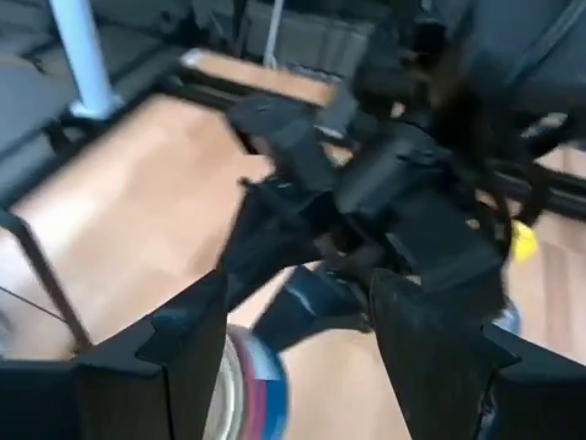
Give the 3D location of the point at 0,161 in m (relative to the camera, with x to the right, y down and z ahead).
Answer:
(-1.396, -0.278, 1.759)

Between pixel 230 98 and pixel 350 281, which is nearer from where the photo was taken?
pixel 350 281

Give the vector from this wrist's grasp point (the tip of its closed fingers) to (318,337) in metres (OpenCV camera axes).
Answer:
(0.023, 0.097, 0.284)

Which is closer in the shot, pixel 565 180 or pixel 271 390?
pixel 271 390

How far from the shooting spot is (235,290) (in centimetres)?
18.6

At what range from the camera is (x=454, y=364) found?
67 mm

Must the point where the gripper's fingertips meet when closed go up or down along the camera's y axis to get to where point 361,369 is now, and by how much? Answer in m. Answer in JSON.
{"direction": "down", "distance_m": 0.121}

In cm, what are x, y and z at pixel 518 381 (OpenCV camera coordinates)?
(3.0, 2.2, 5.5)

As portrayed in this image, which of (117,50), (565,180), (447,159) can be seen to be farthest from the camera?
(117,50)

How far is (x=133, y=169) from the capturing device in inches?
20.95

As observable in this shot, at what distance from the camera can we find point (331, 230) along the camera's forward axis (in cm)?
19.3

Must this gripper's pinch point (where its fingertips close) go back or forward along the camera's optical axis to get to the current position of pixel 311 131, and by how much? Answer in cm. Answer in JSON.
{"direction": "forward", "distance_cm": 4.5}

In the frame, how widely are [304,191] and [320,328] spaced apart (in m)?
0.094

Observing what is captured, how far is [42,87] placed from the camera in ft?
7.295

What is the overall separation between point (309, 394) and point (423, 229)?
231 millimetres

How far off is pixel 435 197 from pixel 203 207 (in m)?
0.353

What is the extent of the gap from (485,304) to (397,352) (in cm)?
11.0

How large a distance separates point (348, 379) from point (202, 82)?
0.550 meters

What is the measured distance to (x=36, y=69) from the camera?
7.740 feet

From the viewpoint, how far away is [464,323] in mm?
77

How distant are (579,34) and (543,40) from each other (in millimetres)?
12

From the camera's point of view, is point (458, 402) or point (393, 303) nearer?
point (458, 402)

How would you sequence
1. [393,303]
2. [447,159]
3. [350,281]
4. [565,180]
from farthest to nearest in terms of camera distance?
[565,180] > [350,281] > [447,159] > [393,303]

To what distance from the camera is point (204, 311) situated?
79 mm

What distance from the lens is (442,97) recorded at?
0.187m

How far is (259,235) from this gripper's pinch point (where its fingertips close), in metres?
0.085

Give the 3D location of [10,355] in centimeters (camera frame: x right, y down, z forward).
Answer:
(-22.9, 11.0, 29.8)
